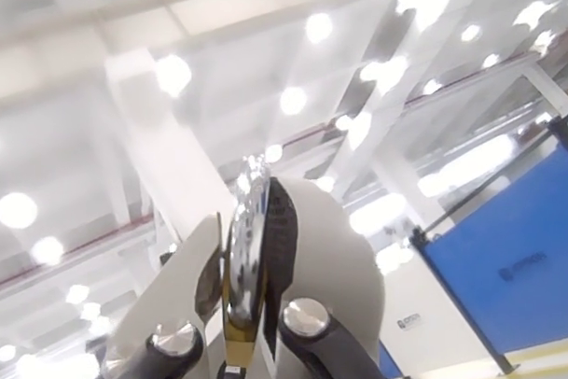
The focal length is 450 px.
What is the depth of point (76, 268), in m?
6.243
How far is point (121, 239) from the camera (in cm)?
620.6
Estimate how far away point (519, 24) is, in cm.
638.1
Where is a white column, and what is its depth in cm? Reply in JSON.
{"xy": [184, 183], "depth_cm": 312.9}
